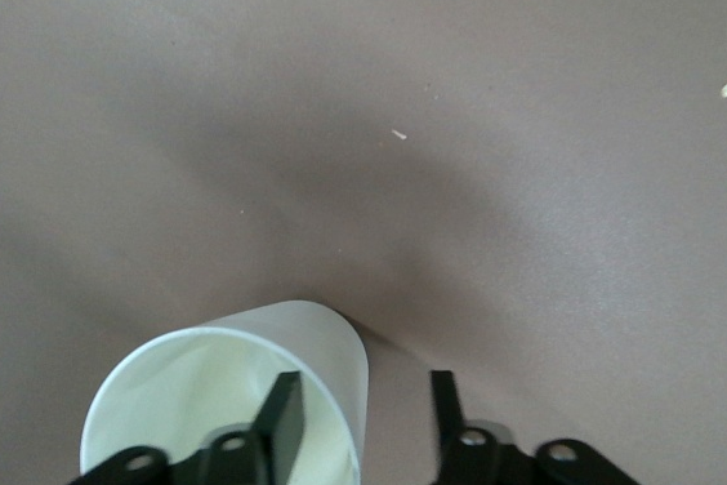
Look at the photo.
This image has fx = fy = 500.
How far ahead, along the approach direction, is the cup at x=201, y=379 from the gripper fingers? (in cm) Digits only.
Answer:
1.6
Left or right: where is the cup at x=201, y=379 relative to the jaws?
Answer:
left
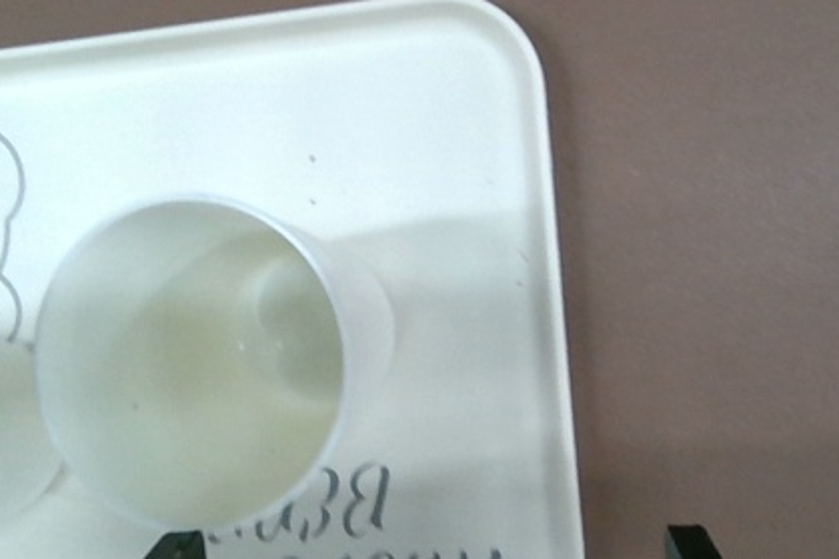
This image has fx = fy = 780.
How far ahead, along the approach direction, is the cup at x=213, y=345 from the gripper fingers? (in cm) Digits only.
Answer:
8.9
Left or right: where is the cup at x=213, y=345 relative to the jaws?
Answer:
left
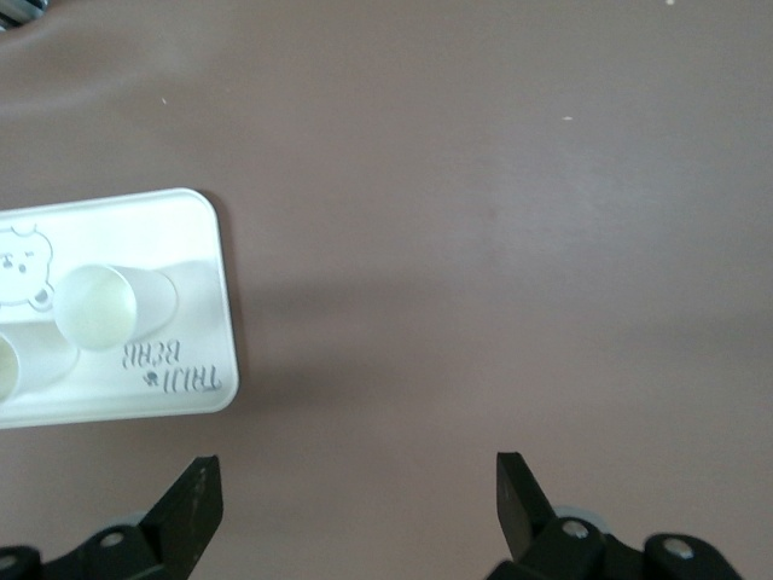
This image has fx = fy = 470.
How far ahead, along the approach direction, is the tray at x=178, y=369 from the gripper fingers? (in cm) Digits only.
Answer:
30.2
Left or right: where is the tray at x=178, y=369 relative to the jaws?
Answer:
left
